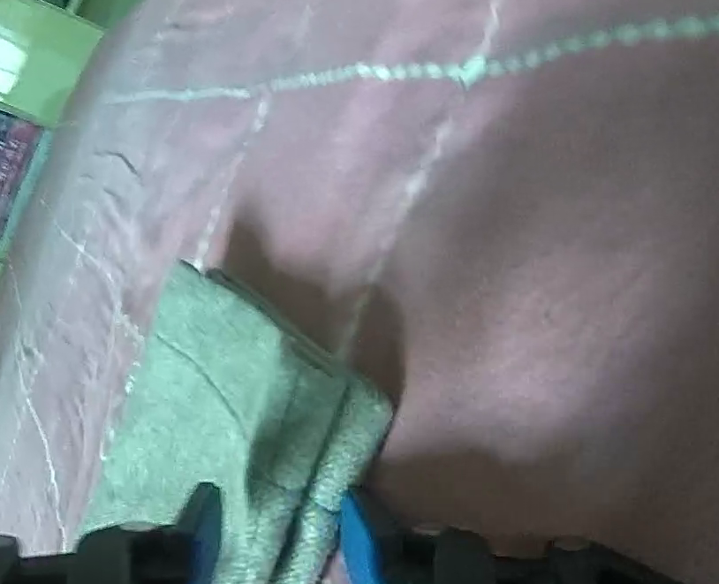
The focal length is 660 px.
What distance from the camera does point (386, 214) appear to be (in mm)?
177

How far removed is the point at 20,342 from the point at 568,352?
2.333 ft

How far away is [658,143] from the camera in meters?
0.117

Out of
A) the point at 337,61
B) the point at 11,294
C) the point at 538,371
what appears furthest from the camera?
the point at 11,294

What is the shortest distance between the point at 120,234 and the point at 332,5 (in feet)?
0.780

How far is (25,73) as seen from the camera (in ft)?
5.592

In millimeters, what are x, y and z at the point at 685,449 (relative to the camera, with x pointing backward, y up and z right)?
(-93, -23, 52)

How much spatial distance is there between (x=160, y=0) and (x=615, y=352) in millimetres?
705

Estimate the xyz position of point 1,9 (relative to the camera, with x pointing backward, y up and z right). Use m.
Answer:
(-1.625, 0.873, -1.030)

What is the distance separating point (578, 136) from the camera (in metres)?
0.134

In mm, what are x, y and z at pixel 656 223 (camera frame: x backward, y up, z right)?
(-112, 13, 54)

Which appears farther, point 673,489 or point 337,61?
point 337,61

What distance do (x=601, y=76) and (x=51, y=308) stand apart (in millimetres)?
558

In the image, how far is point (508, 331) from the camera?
0.431 ft

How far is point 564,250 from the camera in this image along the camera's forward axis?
0.127m

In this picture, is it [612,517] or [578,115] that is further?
[578,115]

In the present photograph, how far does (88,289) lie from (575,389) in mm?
422

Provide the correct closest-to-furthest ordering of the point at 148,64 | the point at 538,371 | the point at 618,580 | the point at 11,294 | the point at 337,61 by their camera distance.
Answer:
the point at 618,580 → the point at 538,371 → the point at 337,61 → the point at 148,64 → the point at 11,294

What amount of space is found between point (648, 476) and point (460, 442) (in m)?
0.044

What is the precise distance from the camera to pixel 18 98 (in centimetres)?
170.8

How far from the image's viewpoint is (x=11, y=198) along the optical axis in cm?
175.1

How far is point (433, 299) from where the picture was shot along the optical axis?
0.152m

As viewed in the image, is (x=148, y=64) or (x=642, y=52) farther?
(x=148, y=64)
